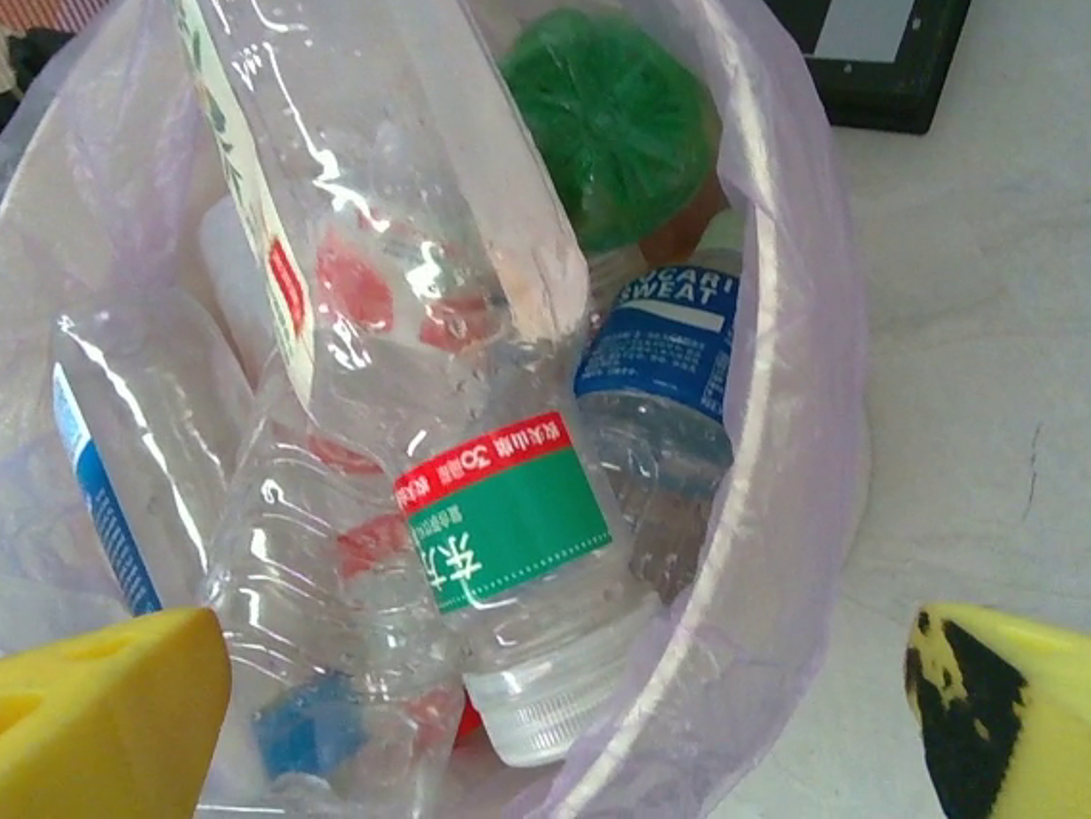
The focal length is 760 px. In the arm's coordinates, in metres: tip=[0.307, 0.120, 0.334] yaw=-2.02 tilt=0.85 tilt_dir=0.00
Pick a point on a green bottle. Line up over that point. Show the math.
Green bottle: at (610, 127)
Where the gripper would land: (638, 632)
Offset right in the image ~ -0.016 m
Offset up in the image ~ 0.114 m
Image right, in the arm's axes = (cos(yaw), sin(yaw)) = (cos(-2.02), sin(-2.02)) = (-0.434, -0.901)
Image up, in the arm's axes = (-sin(yaw), cos(yaw)) = (0.901, -0.434)
Move = offset right * image right + offset up * image up = -0.016 * (-0.434, -0.901) + 0.114 * (0.901, -0.434) = (0.110, -0.035) m
Target = tip + move = (0.307, 0.120) + (0.110, -0.035) = (0.417, 0.085) m
Distance to move = sqrt(0.110**2 + (-0.035)**2) = 0.115 m
Lined up before the move (within 0.02 m)? 0.115 >= 0.02, so no
